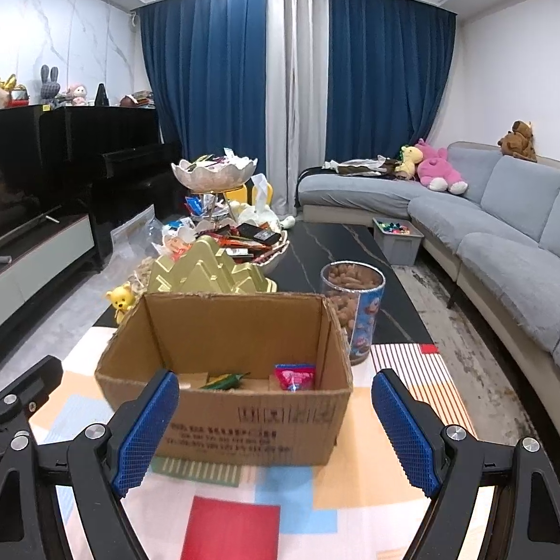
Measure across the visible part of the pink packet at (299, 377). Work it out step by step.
Real size ≈ 5.1 cm
Opposite edges: (276, 377), (314, 377)
Size in the image = 314 - 276 = 38 px
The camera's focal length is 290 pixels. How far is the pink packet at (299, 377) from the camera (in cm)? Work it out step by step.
Depth = focal length × real size / size in the image = 290 × 5.1 / 38 = 38.9 cm
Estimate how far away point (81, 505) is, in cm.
4.4
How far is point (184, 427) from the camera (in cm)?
25.3
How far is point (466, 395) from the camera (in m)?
0.817
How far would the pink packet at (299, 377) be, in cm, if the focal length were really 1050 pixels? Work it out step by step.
Depth = focal length × real size / size in the image = 1050 × 5.1 / 38 = 140.9 cm
